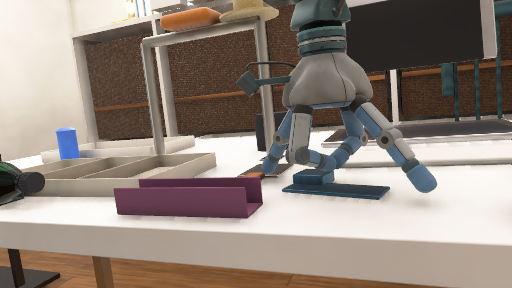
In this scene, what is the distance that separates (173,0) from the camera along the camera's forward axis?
1768 mm

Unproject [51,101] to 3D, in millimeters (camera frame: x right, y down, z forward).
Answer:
(-1867, -388, 3221)

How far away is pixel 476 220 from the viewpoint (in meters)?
0.313

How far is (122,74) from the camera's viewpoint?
2097mm

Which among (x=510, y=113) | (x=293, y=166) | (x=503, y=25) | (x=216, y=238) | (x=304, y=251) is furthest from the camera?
(x=510, y=113)

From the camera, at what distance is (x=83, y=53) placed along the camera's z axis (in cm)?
220.0

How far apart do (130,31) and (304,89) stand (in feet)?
6.539

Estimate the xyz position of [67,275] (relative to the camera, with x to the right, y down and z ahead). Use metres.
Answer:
(-1.061, 0.740, 1.987)

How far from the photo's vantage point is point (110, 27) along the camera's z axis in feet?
6.613

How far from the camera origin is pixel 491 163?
49.9cm

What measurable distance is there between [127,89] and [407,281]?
2061 millimetres

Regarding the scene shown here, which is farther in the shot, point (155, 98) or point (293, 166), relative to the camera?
point (155, 98)

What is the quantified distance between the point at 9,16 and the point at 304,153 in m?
3.424

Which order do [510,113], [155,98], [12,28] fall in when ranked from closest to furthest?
[155,98] → [510,113] → [12,28]

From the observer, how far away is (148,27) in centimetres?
206.3

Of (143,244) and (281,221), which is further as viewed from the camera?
(143,244)

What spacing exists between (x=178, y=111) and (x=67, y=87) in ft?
6.513

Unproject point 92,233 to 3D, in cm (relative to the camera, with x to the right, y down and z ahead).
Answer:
(-19.3, 10.6, 41.8)

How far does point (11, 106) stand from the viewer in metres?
2.882

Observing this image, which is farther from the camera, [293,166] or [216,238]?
[293,166]

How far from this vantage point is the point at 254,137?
121.0 centimetres

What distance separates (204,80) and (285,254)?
5.469ft

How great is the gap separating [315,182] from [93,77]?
2.073m
